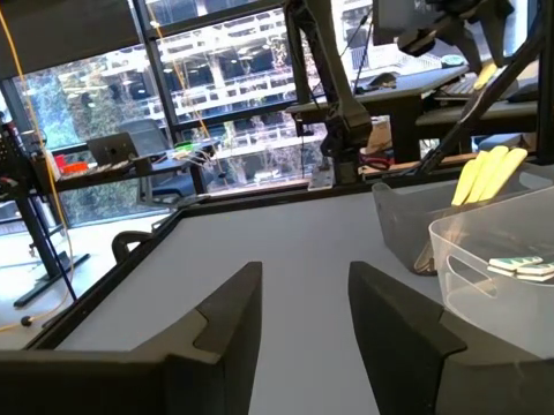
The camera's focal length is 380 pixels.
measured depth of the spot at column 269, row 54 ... 305.6 cm.
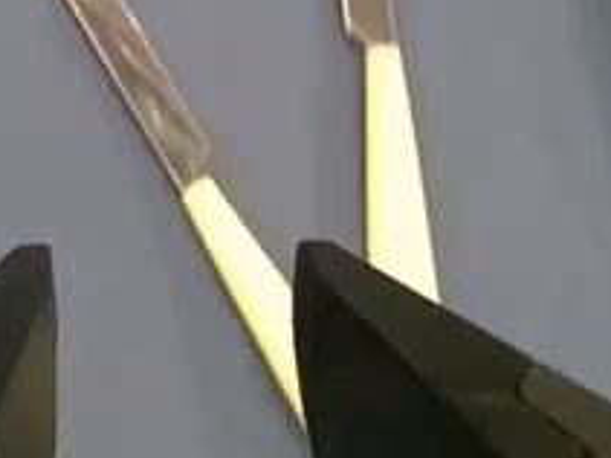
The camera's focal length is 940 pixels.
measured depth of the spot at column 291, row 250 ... 30.3 cm.
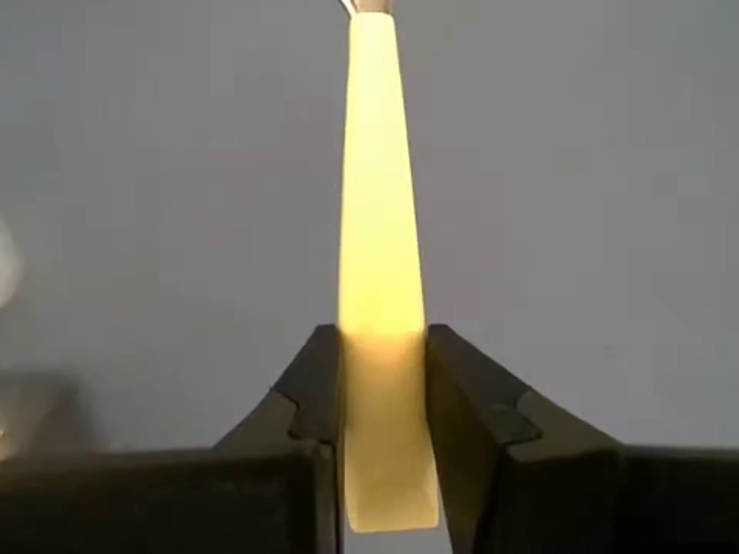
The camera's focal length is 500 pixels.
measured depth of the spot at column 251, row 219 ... 25.9 cm.
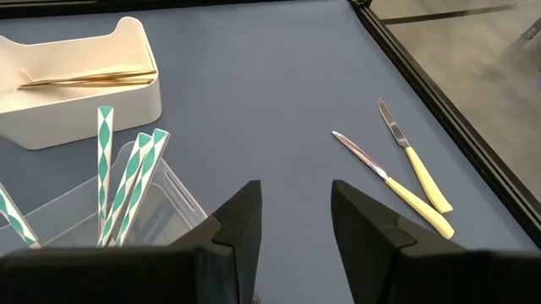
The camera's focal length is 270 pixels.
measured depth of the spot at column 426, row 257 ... 5.4 cm.
